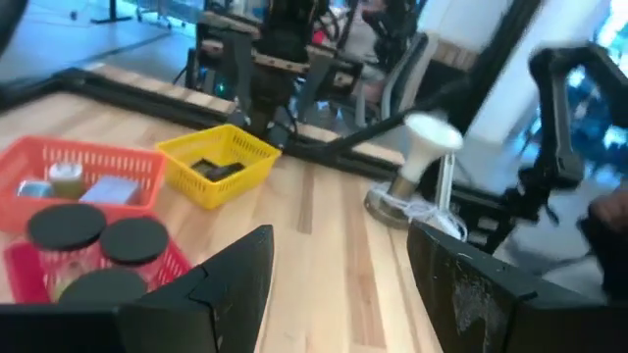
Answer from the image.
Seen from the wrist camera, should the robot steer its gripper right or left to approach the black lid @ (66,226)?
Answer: left
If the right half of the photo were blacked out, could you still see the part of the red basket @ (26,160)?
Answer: yes
